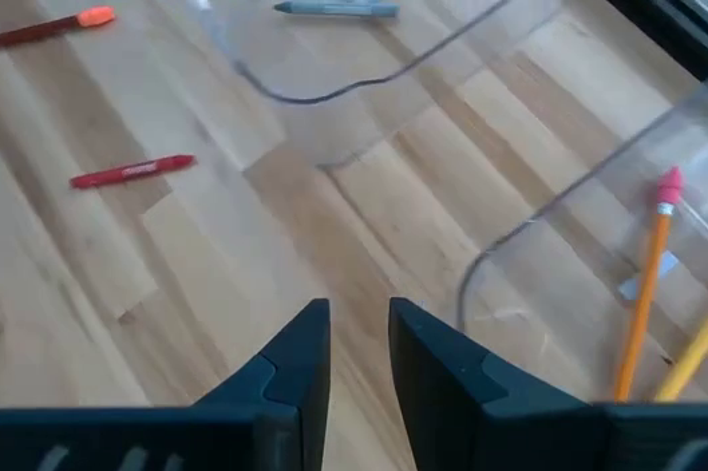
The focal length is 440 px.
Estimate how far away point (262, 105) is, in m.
0.309
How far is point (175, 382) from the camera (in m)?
0.274
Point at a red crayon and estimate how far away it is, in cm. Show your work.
Location: (119, 174)
Opposite edges: (72, 184), (195, 159)
Size in pixels = sqrt((195 - 72)^2 + (184 - 159)^2) = 126 px
Real size: about 8.9 cm
Depth = focal length * real size / size in pixels = 440 * 8.9 / 126 = 31.1 cm
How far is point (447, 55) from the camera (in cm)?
30.5
